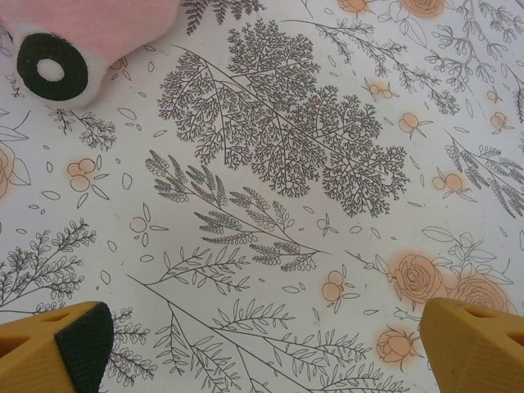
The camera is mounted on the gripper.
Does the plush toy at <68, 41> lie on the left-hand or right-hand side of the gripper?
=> Left, judging by the image.
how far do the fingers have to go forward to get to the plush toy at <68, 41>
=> 86 mm or so.
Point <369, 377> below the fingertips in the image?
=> Yes.
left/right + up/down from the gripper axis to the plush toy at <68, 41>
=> Shift 87 mm to the left and 73 mm up.
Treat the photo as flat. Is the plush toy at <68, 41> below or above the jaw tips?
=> In the photo, the plush toy at <68, 41> is above the jaw tips.
